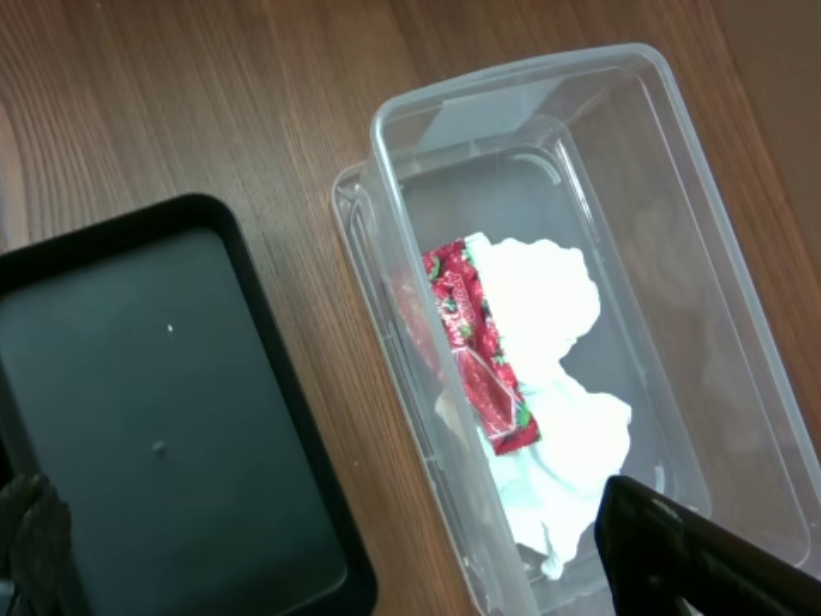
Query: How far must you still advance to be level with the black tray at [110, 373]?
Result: The black tray at [110, 373] is 22.3 centimeters ahead.
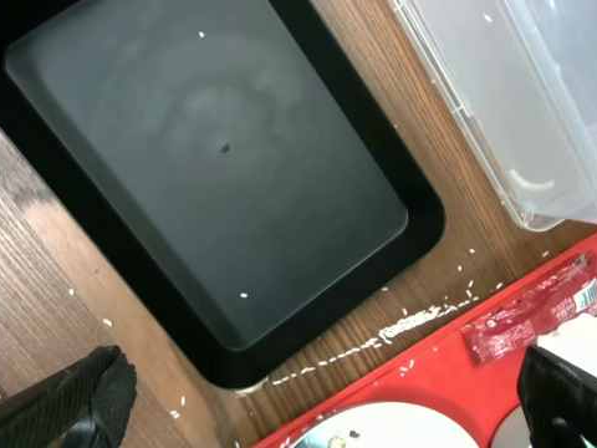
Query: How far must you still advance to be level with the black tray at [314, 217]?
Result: The black tray at [314, 217] is 19.5 centimeters ahead.
